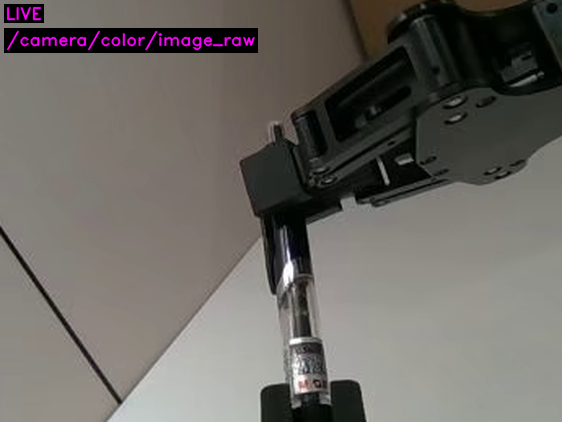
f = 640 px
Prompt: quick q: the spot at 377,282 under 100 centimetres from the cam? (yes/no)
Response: Yes.

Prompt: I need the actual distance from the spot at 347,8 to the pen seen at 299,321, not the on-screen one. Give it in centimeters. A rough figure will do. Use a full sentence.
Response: The spot at 347,8 and the pen seen at 299,321 are 78 centimetres apart.

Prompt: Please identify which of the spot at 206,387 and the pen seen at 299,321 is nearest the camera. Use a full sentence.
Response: The spot at 206,387 and the pen seen at 299,321 differ in depth, and the closer of them is the pen seen at 299,321.

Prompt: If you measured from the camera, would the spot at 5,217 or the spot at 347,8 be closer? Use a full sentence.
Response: When the spot at 5,217 and the spot at 347,8 are compared by distance to the camera, the closer is the spot at 5,217.

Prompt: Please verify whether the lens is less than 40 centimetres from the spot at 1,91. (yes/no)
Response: No.

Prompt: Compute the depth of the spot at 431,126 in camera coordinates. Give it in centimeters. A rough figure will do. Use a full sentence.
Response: The distance between the lens and the spot at 431,126 is 16 centimetres.

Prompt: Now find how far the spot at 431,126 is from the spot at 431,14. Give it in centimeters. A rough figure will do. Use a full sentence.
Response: The distance separating the spot at 431,14 and the spot at 431,126 is roughly 3 centimetres.

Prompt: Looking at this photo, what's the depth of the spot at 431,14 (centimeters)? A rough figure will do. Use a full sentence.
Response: The picture puts the spot at 431,14 at a depth of 15 centimetres.

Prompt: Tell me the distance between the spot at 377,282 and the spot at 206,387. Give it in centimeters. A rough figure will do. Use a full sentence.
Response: Between the spot at 377,282 and the spot at 206,387, the distance is 17 centimetres.

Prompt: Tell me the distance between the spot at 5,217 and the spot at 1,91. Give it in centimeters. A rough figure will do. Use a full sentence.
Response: The estimated distance from the spot at 1,91 to the spot at 5,217 is 10 centimetres.

